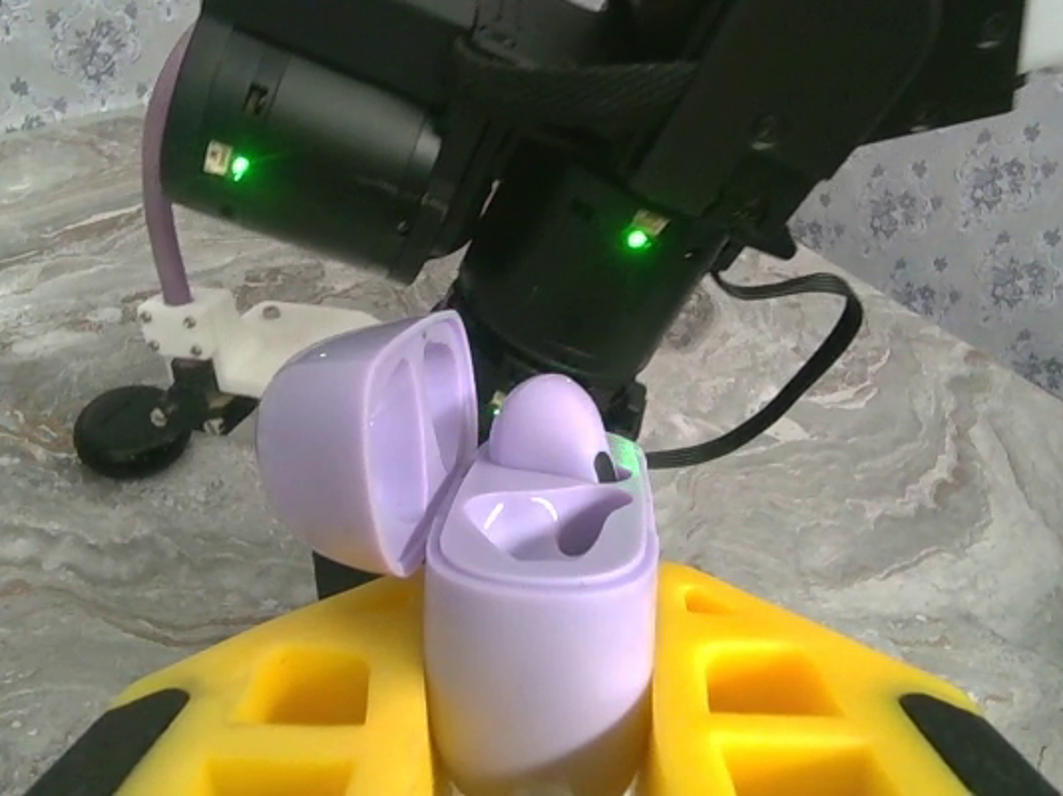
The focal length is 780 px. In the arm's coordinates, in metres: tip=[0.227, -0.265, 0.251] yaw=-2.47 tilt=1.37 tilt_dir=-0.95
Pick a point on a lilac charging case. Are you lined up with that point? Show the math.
Lilac charging case: pixel (540, 637)
Spot straight below the gripper: (540, 613)
Error right in the picture ~ -0.006 m
Error up in the picture ~ -0.019 m
Picture right, in the arm's axes = (cos(yaw), sin(yaw)) = (cos(-2.47), sin(-2.47)) = (-0.783, -0.622)
Picture up, in the arm's axes = (-sin(yaw), cos(yaw)) = (0.622, -0.783)
Move = error right * picture right + error up * picture up = -0.006 * (-0.783, -0.622) + (-0.019) * (0.622, -0.783) = (-0.007, 0.019) m
Goal = tip + move = (0.227, -0.265) + (-0.007, 0.019) = (0.220, -0.246) m
Length of the move = sqrt((-0.007)**2 + 0.019**2) = 0.02025 m
Lined up (within 0.02 m)? 0.02025 >= 0.02, so no
